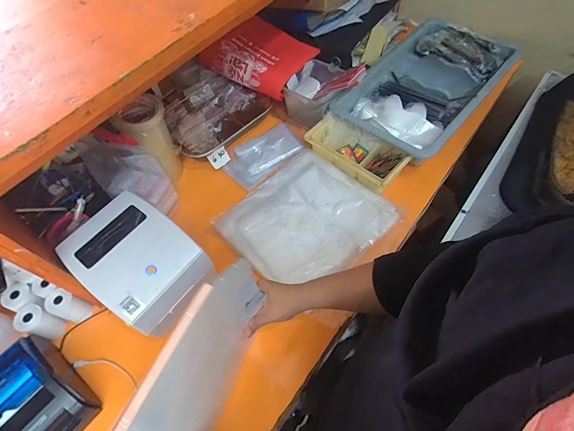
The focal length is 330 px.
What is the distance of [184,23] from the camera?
0.49 m

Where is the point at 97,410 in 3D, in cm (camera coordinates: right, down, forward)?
(-32.6, 33.5, 56.2)

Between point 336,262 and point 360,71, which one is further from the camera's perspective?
point 360,71

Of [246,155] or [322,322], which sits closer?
[322,322]

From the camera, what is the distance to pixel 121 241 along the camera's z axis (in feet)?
1.90

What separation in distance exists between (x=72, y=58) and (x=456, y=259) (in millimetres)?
552

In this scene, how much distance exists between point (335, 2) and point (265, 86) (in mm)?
268

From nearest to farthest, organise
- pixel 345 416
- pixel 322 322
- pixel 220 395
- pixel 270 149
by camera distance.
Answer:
pixel 345 416 → pixel 220 395 → pixel 322 322 → pixel 270 149

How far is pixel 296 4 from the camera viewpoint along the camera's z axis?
0.85 metres

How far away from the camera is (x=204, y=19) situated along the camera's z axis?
19.14 inches

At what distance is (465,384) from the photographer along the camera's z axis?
0.19 m

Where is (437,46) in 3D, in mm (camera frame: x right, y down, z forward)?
(422, -474, 917)

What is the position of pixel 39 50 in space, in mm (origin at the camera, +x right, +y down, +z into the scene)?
(-361, -241, 477)

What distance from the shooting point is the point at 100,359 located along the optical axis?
62.5 centimetres

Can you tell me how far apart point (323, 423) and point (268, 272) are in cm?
36.6

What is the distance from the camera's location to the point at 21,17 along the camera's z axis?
52.4cm

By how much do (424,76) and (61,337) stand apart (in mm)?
1044

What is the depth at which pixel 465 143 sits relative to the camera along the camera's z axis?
1005mm

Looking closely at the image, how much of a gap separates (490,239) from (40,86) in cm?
56.0

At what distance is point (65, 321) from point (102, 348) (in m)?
0.09

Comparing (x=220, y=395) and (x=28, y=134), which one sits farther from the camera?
(x=220, y=395)

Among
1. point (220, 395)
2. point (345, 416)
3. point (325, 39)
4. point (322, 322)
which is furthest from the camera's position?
point (325, 39)

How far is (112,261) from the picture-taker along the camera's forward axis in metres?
0.56
